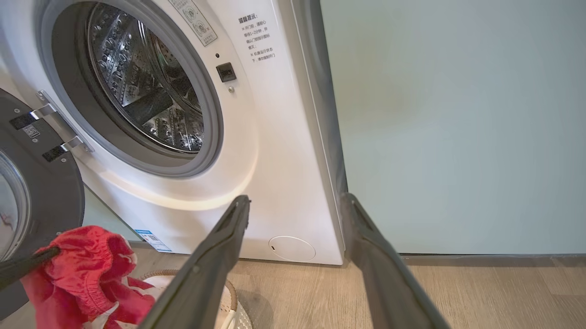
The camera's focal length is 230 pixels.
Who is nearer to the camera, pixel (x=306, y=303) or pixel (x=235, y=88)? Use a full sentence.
Depth-wise, of pixel (x=306, y=303) and pixel (x=235, y=88), the nearer is pixel (x=235, y=88).
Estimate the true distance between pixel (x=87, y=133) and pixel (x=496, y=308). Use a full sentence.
The direct distance between pixel (x=87, y=133) and pixel (x=496, y=308) works out to 87.7 cm.
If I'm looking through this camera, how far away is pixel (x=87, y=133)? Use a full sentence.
The distance from the camera to pixel (x=87, y=133) comes out to 44.5 cm.
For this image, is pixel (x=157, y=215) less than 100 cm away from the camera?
Yes.
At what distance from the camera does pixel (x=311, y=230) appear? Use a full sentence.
The distance from the camera to pixel (x=311, y=230) comes out to 45.7 cm.
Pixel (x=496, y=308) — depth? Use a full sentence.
Pixel (x=496, y=308) is at a depth of 40.4 cm.
